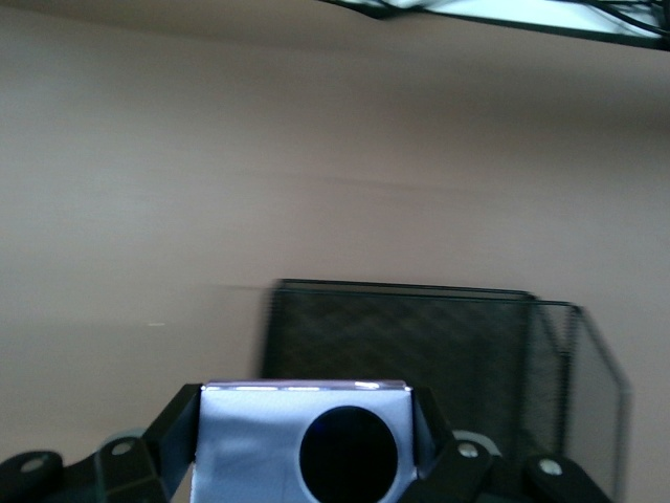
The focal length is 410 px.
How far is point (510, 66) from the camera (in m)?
0.385
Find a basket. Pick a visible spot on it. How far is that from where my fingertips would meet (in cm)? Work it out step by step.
Where the fingertips would meet: pixel (310, 400), depth ≈ 16.4 cm
Basket: pixel (419, 346), depth ≈ 38.2 cm
Forward = object depth − fingertip depth = 38.2 − 16.4 = 21.8 cm
Right of the fingertips ≈ 8.8 cm
Down from the fingertips ≈ 2.8 cm
Distance = √(forward² + right² + down²) = √(21.8² + 8.8² + 2.8²) = 23.7 cm
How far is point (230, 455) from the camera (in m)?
0.134
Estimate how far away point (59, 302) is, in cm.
35.0
